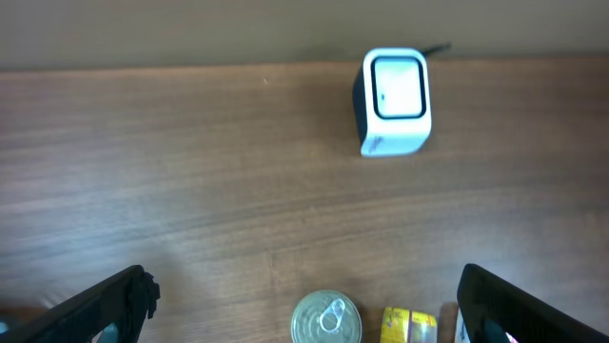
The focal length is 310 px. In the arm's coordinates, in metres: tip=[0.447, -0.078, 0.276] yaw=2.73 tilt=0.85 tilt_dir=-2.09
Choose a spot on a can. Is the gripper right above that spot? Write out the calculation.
Can: at (326, 320)
Where the gripper would land: (274, 294)
Gap right in the picture ≈ 0.056 m
Gap up in the picture ≈ -0.027 m
Picture right, in the arm's axes = (cos(yaw), sin(yaw)) = (cos(2.73), sin(2.73)) = (-0.916, 0.400)
Picture up, in the arm's axes = (-sin(yaw), cos(yaw)) = (-0.400, -0.916)
Move = gap right × picture right + gap up × picture up = 0.056 × (-0.916, 0.400) + (-0.027) × (-0.400, -0.916) = (-0.040, 0.047) m
Target = tip + move = (0.447, -0.078) + (-0.040, 0.047) = (0.407, -0.031) m
Length of the move = √((-0.040)² + 0.047²) = 0.062 m
Lined up (within 0.02 m)? 0.062 ≥ 0.02, so no
